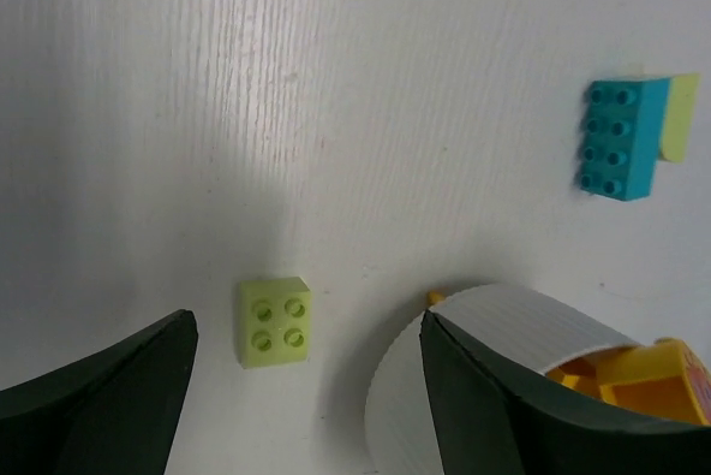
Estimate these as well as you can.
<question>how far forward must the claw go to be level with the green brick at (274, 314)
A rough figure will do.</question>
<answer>4 cm</answer>
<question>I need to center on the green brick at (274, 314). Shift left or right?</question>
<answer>left</answer>
